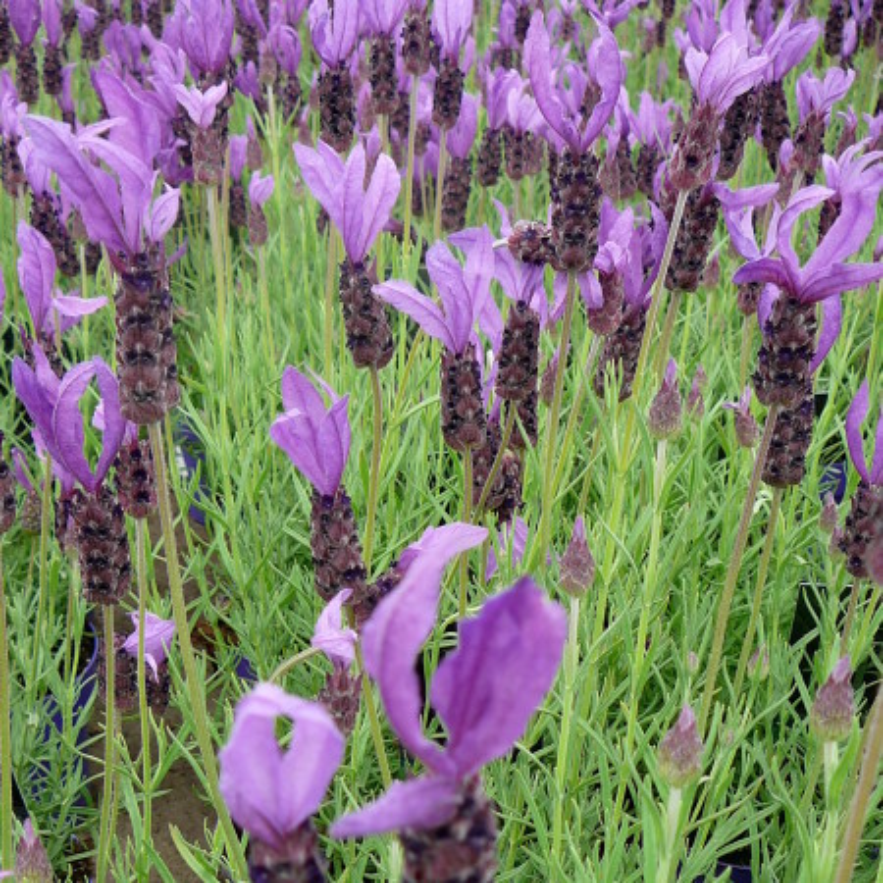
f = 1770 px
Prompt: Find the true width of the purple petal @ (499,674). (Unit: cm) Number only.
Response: 1.5

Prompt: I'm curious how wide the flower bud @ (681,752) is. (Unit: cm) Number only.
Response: 0.9

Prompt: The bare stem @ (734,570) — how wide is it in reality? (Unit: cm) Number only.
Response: 0.3

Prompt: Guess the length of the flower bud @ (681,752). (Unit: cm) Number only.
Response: 1.8

